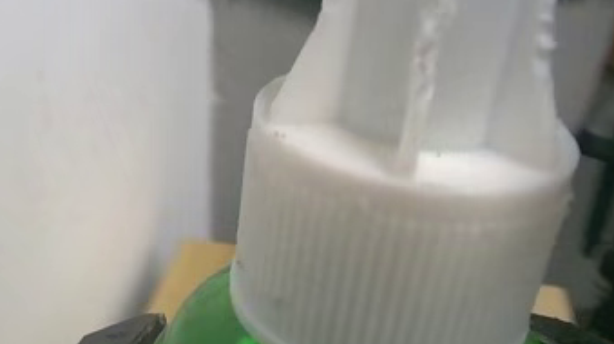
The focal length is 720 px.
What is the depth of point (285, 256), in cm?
6.0
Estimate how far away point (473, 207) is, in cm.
5.6
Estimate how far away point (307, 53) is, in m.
0.06
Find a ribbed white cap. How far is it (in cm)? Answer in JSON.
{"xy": [412, 160], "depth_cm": 5.6}
